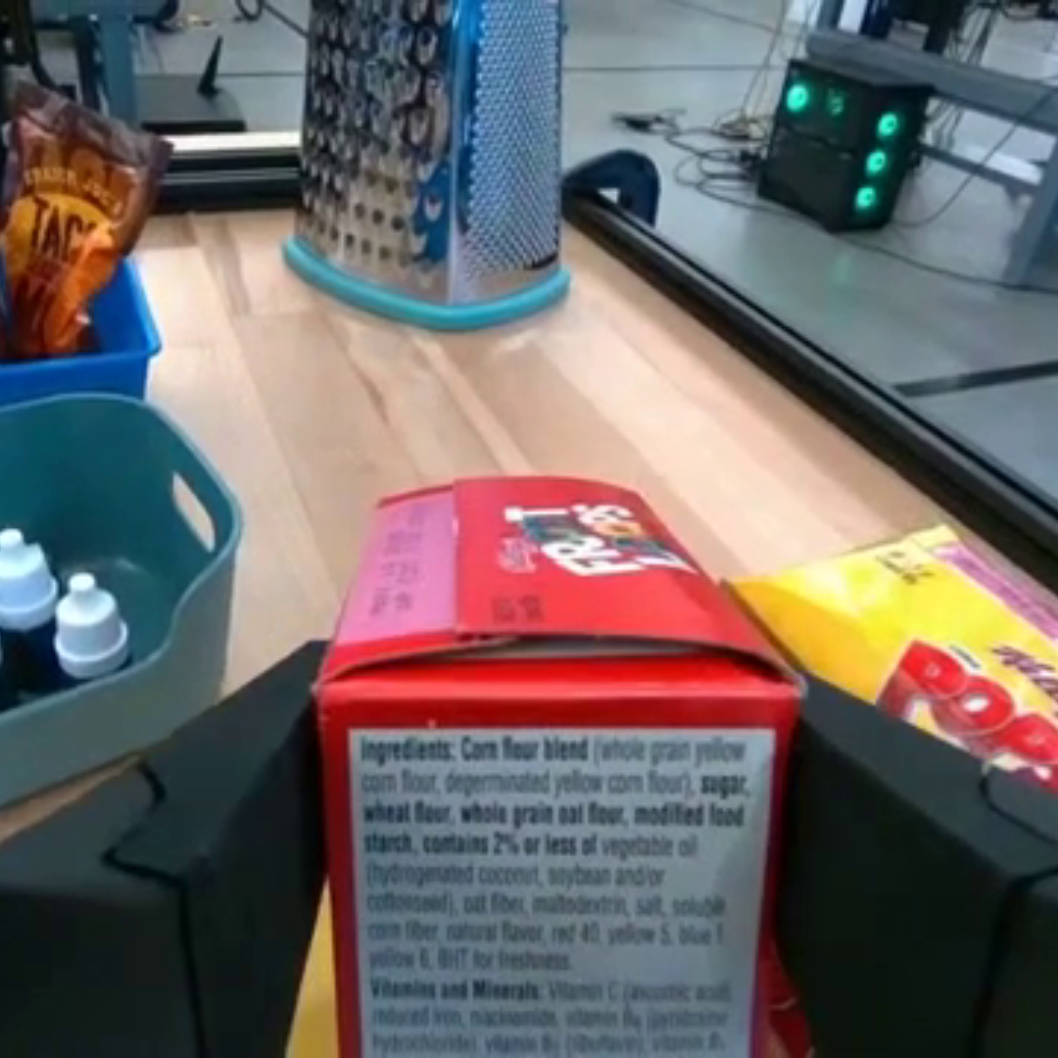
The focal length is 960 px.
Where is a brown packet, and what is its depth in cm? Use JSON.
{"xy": [83, 160], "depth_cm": 34.4}
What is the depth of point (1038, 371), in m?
2.488
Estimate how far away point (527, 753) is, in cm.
8.3
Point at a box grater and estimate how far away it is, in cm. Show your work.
Position in the image: (430, 221)
Opposite edges: (301, 164), (559, 164)
Span in the image = 559 - 301 = 258 px
Physical span ~ 13.7 cm
Depth = focal length * physical span / span in the image = 960 * 13.7 / 258 = 51.0 cm
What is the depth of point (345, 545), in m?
0.336
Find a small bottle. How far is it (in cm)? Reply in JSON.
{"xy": [89, 630], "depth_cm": 23.5}
